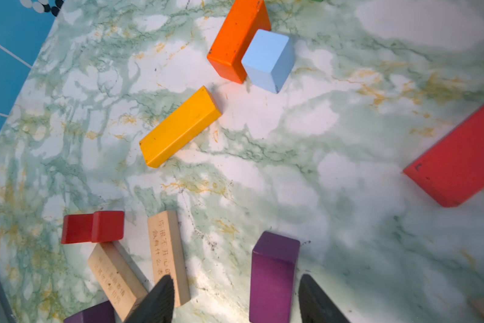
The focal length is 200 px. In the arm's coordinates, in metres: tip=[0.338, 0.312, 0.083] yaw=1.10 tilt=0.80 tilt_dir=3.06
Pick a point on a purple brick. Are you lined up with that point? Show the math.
Purple brick: at (274, 255)
Spot straight below the gripper: (259, 267)
Gap right in the picture ≈ 0.012 m
Gap up in the picture ≈ 0.008 m
Picture right, in the arm's axes = (cos(yaw), sin(yaw)) = (cos(1.10), sin(1.10)) = (0.454, 0.891)
Picture up, in the arm's axes = (-sin(yaw), cos(yaw)) = (-0.891, 0.454)
Move = gap right · picture right + gap up · picture up = 0.012 · (0.454, 0.891) + 0.008 · (-0.891, 0.454) = (-0.002, 0.014) m
Goal = tip + move = (0.338, 0.312) + (-0.002, 0.014) = (0.336, 0.326) m
Distance to move = √((-0.002)² + 0.014²) = 0.014 m
Lined up (within 0.02 m)? 0.014 < 0.02, so yes
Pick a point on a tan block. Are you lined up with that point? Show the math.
Tan block: at (165, 244)
Spot straight below the gripper: (259, 267)
Gap right in the picture ≈ -0.085 m
Gap up in the picture ≈ 0.012 m
Picture right, in the arm's axes = (cos(yaw), sin(yaw)) = (cos(1.10), sin(1.10)) = (0.454, 0.891)
Picture up, in the arm's axes = (-sin(yaw), cos(yaw)) = (-0.891, 0.454)
Move = gap right · picture right + gap up · picture up = -0.085 · (0.454, 0.891) + 0.012 · (-0.891, 0.454) = (-0.049, -0.070) m
Goal = tip + move = (0.338, 0.312) + (-0.049, -0.070) = (0.289, 0.242) m
Distance to move = √((-0.049)² + (-0.070)²) = 0.085 m
Lined up (within 0.02 m)? 0.085 ≥ 0.02, so no
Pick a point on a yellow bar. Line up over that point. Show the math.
Yellow bar: at (198, 112)
Spot straight below the gripper: (259, 267)
Gap right in the picture ≈ -0.054 m
Gap up in the picture ≈ 0.123 m
Picture right, in the arm's axes = (cos(yaw), sin(yaw)) = (cos(1.10), sin(1.10)) = (0.454, 0.891)
Picture up, in the arm's axes = (-sin(yaw), cos(yaw)) = (-0.891, 0.454)
Move = gap right · picture right + gap up · picture up = -0.054 · (0.454, 0.891) + 0.123 · (-0.891, 0.454) = (-0.134, 0.008) m
Goal = tip + move = (0.338, 0.312) + (-0.134, 0.008) = (0.204, 0.320) m
Distance to move = √((-0.134)² + 0.008²) = 0.134 m
Lined up to begin with (within 0.02 m)? 0.134 ≥ 0.02, so no
